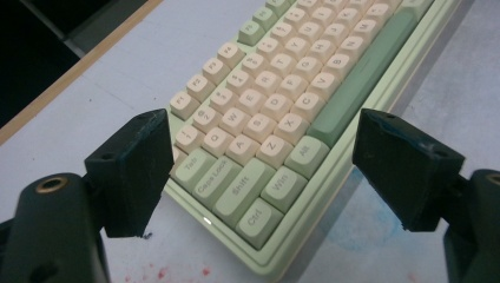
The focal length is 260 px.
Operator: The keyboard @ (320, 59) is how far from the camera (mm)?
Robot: about 184 millimeters
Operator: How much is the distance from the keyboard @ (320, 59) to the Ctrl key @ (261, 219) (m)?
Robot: about 0.120 meters
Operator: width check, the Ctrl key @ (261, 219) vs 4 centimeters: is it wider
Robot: no
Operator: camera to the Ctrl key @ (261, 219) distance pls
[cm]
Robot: about 13.3 centimeters
